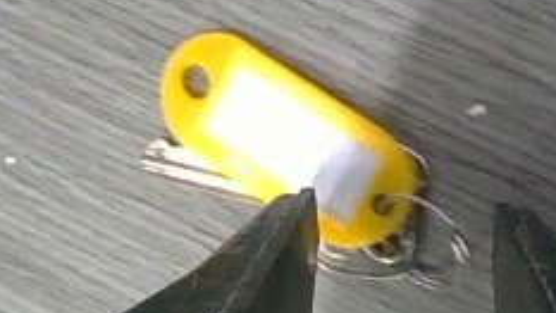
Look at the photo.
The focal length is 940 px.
**Question:** what is distance of the yellow key at [273, 130] to the camera
No need to be exact.
**Answer:** Looks like 156 mm.

**Question:** Please estimate the real-world length of the yellow key at [273, 130], taking its longest visible dimension. No need to be exact.
**Answer:** Maybe 49 mm.

